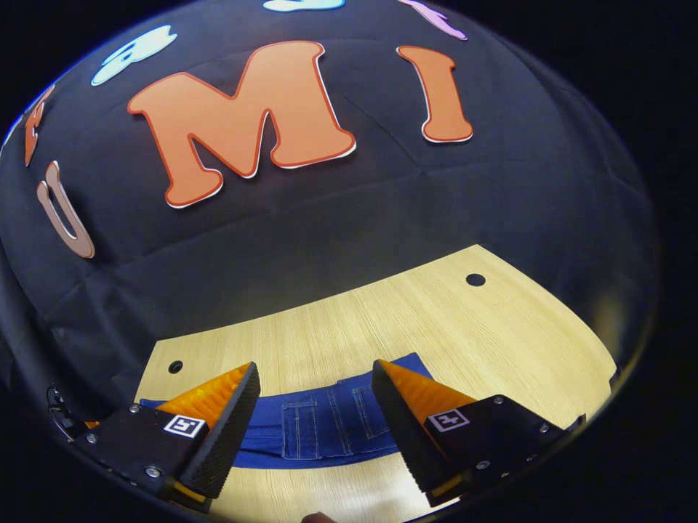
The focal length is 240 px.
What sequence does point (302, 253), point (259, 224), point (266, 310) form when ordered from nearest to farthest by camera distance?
point (259, 224)
point (302, 253)
point (266, 310)

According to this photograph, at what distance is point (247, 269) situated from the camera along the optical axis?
45.6 cm

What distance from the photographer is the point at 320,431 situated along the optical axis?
25.3 centimetres

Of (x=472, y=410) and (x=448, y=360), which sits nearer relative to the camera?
(x=472, y=410)

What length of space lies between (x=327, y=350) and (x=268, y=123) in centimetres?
47.9

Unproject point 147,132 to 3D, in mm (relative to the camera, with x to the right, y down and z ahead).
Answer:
(-317, -255, 214)

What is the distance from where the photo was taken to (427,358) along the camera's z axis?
368 millimetres

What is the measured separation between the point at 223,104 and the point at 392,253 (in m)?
0.497

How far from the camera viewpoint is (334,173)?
1.266ft

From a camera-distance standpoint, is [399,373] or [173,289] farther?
[173,289]

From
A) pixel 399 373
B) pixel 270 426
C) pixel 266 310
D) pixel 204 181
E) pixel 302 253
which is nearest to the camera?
pixel 399 373

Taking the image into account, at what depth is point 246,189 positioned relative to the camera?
1.158ft

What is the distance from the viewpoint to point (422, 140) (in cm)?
39.0

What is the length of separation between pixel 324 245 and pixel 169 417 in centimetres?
44.0

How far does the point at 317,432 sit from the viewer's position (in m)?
0.252

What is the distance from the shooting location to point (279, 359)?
42.2 centimetres

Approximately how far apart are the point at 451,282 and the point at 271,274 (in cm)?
43.4

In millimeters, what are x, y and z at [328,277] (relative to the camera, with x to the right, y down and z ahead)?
(-48, 43, 541)

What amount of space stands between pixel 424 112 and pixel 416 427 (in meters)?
0.511

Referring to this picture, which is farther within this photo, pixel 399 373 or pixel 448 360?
pixel 448 360

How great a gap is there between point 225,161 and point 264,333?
17.03 inches

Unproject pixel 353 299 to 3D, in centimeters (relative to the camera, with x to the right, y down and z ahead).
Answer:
(1.3, 10.5, 56.3)

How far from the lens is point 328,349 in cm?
43.4
